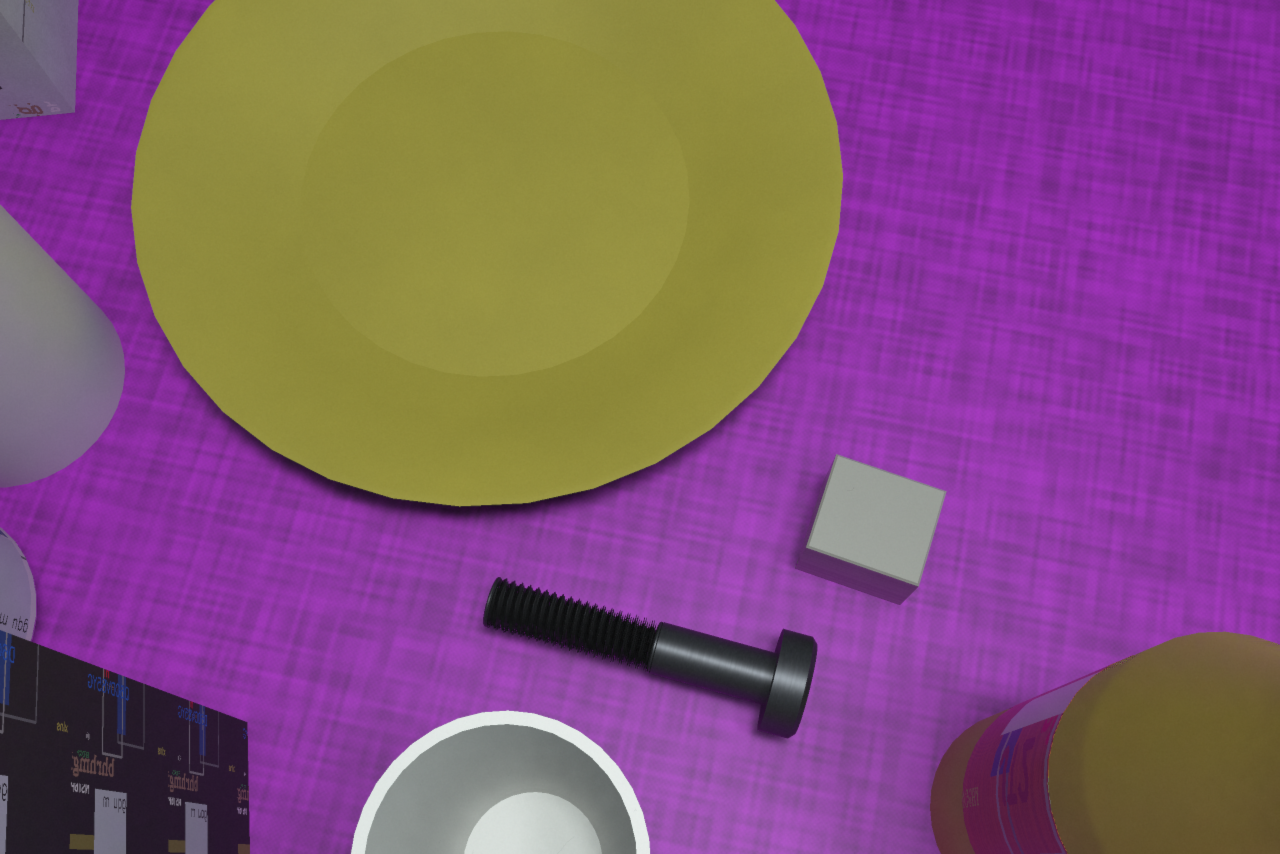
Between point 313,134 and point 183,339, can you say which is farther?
point 313,134

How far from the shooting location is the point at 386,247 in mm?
434

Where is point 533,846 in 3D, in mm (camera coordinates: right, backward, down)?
(-31, -371, 122)

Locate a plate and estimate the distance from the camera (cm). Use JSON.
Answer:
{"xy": [485, 230], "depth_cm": 43.6}

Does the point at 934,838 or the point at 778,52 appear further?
the point at 778,52

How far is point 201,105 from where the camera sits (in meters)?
0.434

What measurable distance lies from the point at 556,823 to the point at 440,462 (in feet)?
0.371

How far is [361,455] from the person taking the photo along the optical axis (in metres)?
0.392

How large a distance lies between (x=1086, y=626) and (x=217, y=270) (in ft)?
0.984

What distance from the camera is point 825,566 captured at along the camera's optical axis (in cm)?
38.6

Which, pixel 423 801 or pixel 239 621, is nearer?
pixel 423 801

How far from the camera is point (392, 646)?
15.49 inches

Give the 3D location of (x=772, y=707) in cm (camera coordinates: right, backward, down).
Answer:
(3.7, -36.1, 7.9)

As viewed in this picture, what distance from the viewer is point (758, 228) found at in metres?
0.426

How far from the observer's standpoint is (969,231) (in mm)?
441

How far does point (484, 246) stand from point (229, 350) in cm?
9.1

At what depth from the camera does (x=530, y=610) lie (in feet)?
1.234

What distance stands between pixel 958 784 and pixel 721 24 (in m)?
0.265
